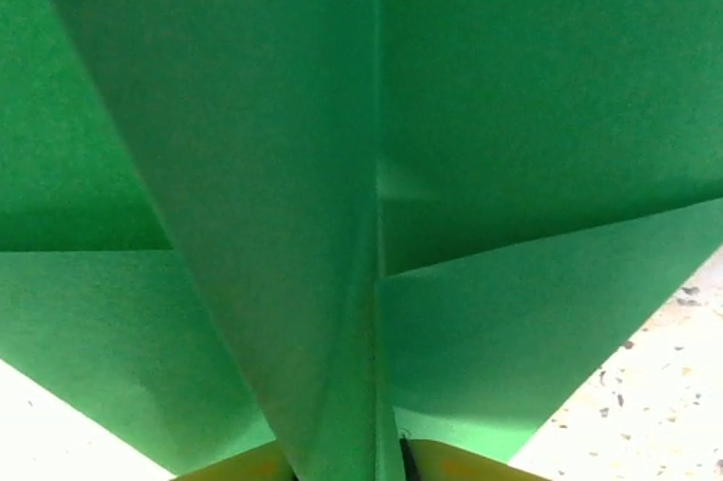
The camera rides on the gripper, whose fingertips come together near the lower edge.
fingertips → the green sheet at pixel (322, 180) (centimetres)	5.1
